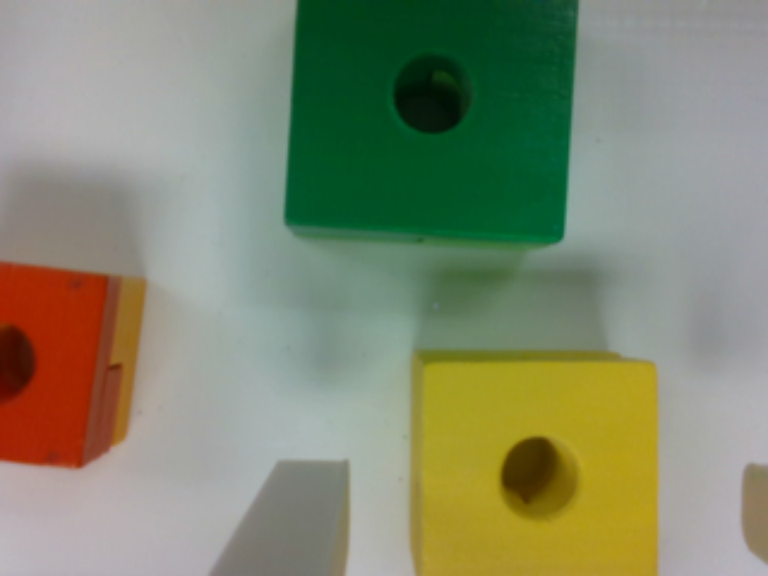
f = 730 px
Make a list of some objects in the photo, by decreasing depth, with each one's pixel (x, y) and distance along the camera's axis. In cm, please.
- yellow block: [526, 464], 17.4 cm
- green block: [411, 118], 17.2 cm
- yellow block: [130, 308], 16.8 cm
- red block: [61, 387], 14.8 cm

